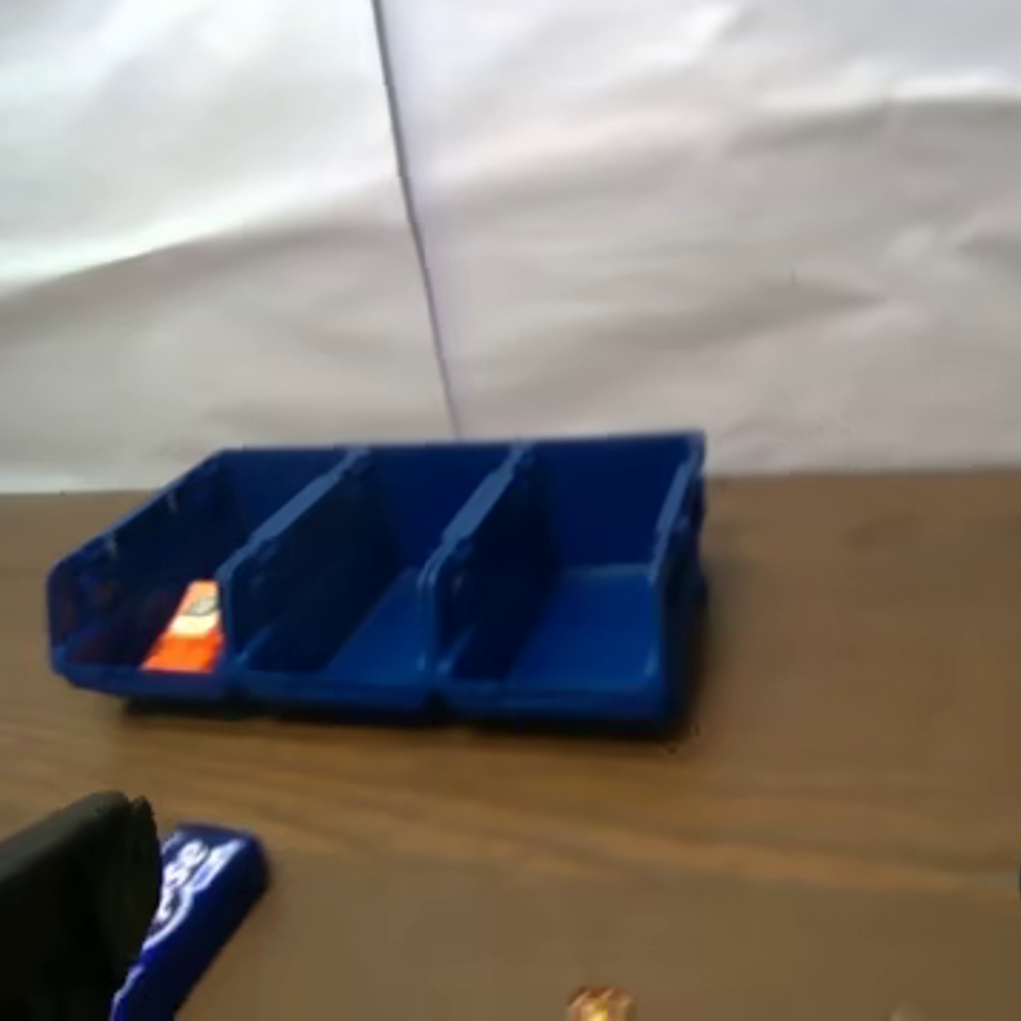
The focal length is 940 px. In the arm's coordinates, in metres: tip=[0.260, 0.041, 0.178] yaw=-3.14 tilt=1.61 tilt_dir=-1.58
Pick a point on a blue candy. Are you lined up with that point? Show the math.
Blue candy: pixel (192, 905)
Where the gripper would land if lowered vertically: below the picture
Error right in the picture ≈ -0.168 m
Error up in the picture ≈ 0.146 m
Picture right, in the arm's axes = (cos(yaw), sin(yaw)) = (cos(-3.14), sin(-3.14)) = (-1.000, -0.002)
Picture up, in the arm's axes = (-sin(yaw), cos(yaw)) = (0.002, -1.000)
Move = error right × picture right + error up × picture up = -0.168 × (-1.000, -0.002) + 0.146 × (0.002, -1.000) = (0.168, -0.146) m
Goal = tip + move = (0.260, 0.041) + (0.168, -0.146) = (0.428, -0.105) m
Distance to move = √(0.168² + (-0.146)²) = 0.223 m
Lined up (within 0.02 m)? 0.223 ≥ 0.02, so no
